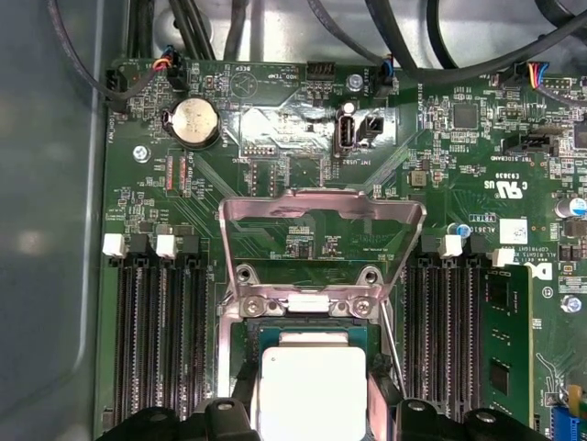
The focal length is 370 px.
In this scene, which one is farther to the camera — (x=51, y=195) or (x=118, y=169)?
(x=118, y=169)

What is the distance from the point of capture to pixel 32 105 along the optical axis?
4.58 inches

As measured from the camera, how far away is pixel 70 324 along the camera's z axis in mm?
141

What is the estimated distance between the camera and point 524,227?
0.167m

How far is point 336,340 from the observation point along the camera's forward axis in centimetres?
14.9

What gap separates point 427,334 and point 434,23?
0.147 m

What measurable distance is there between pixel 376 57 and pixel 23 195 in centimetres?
13.3

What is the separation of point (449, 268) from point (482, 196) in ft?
0.125

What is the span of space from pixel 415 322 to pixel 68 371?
0.144m

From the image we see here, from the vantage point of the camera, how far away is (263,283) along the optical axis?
15.9 cm

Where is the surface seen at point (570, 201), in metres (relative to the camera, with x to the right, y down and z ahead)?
(0.124, -0.011, 0.160)

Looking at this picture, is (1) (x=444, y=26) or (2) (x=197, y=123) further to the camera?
(1) (x=444, y=26)

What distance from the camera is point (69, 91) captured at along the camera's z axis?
136mm

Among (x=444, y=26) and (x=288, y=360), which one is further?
(x=444, y=26)

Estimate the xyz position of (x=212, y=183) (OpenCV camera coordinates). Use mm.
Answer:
(-36, -19, 162)

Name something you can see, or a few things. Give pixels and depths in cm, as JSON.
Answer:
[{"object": "shiny silver square cpu", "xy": [312, 391], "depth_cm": 13.3}]

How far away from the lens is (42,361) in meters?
0.125

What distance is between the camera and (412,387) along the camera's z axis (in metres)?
0.159
